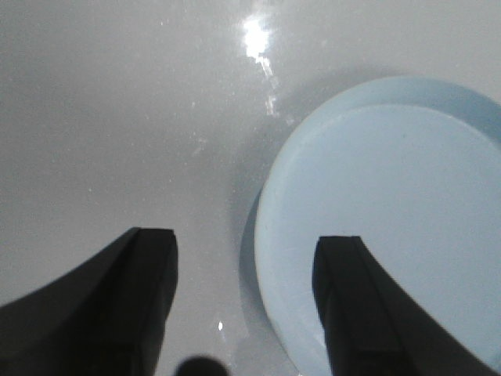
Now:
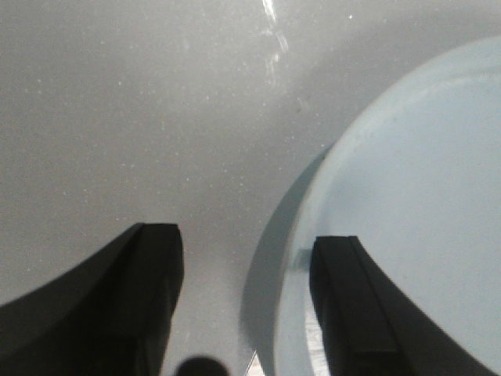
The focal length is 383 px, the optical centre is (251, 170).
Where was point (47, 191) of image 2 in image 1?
[120, 193]
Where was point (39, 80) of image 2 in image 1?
[114, 130]
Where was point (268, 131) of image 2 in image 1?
[247, 148]
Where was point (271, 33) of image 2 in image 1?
[244, 91]
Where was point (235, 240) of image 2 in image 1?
[232, 216]
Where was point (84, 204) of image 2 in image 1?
[141, 199]
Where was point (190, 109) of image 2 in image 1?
[200, 139]
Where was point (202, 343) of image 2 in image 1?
[217, 283]
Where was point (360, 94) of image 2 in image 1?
[303, 122]
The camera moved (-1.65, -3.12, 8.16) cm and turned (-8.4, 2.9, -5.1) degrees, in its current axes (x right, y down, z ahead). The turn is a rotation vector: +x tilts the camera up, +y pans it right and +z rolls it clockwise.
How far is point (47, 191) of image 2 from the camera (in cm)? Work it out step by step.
In image 1: (120, 193)
Lens distortion: small
Corrected for the turn = (120, 193) rotated by (8.4, -2.9, 5.1) degrees = (98, 124)
Shift in y = 124 - 191 = -67 px
Pixels from centre = 124 - 170 = -46 px
Depth = (focal length · move down - pixels from centre · move ahead) / shift = (383 · (-3.12) - (-46) · 8.16) / (-67) = (-1194.96 - (-375.36)) / (-67) = -819.6 / (-67) = 12.2 cm
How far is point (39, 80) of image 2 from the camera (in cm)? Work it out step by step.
In image 1: (114, 130)
Lens distortion: small
Corrected for the turn = (114, 130) rotated by (8.4, -2.9, 5.1) degrees = (94, 57)
Shift in x = 94 - 39 = 55 px
Pixels from centre = 94 - 251 = -157 px
Depth = (focal length · move right - pixels from centre · move ahead) / shift = (383 · (-1.65) - (-157) · 8.16) / 55 = (-631.95 - (-1281.12)) / 55 = 649.17 / 55 = 11.8 cm
